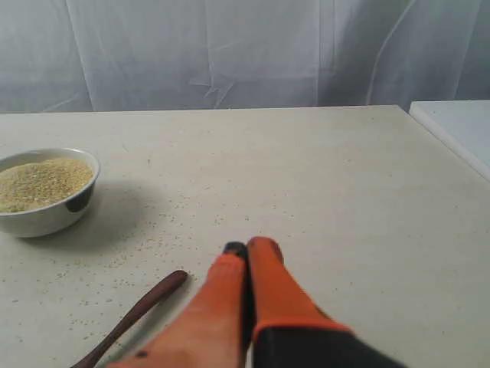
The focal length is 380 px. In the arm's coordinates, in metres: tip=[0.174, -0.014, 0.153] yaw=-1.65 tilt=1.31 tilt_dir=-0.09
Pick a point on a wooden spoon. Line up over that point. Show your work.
Wooden spoon: pixel (135, 314)
Spot straight below the gripper: below the picture
Offset right in the picture ≈ -0.075 m
Offset up in the picture ≈ 0.099 m
Picture right, in the arm's axes = (cos(yaw), sin(yaw)) = (cos(-1.65), sin(-1.65)) = (-0.079, -0.997)
Picture up, in the arm's axes = (-sin(yaw), cos(yaw)) = (0.997, -0.079)
Move = offset right × picture right + offset up × picture up = -0.075 × (-0.079, -0.997) + 0.099 × (0.997, -0.079) = (0.105, 0.067) m
New position = tip + move = (0.174, -0.014) + (0.105, 0.067) = (0.279, 0.053) m
Distance to move = √(0.105² + 0.067²) = 0.125 m
Already lined up (within 0.02 m)? 0.125 ≥ 0.02, so no
